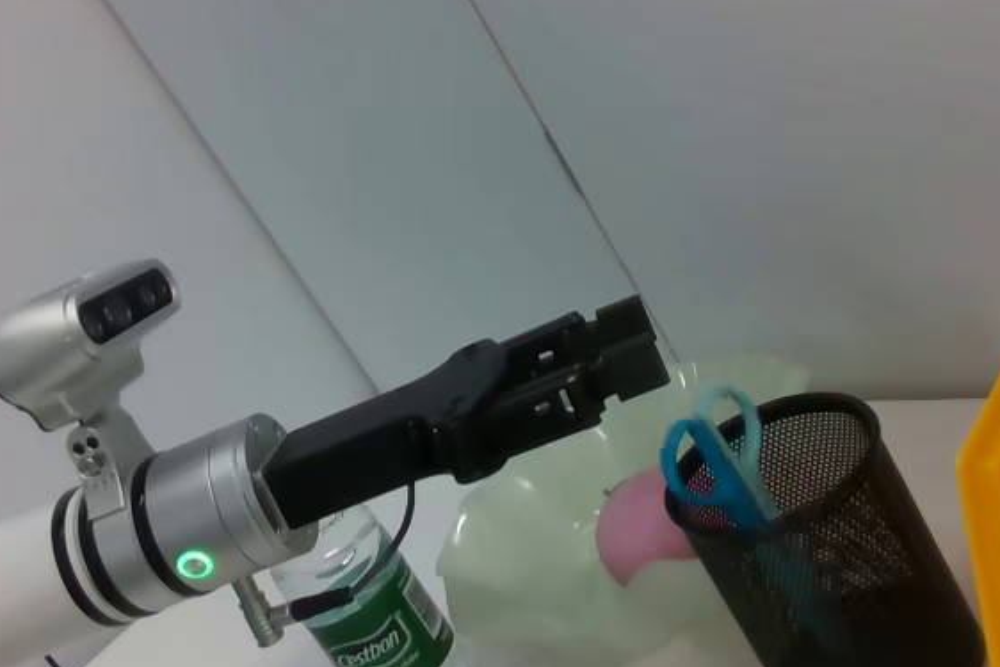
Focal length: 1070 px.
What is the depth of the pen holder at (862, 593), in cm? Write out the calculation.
Actual span: about 7.8 cm
Edge pixels: (740, 629), (922, 520)
Apparent span = sqrt((922 - 740)^2 + (629 - 520)^2) = 212 px
Depth = focal length * actual span / apparent span = 1070 * 7.8 / 212 = 39.4 cm
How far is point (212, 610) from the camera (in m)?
0.845
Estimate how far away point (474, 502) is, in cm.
62.0
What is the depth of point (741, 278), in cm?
62.3
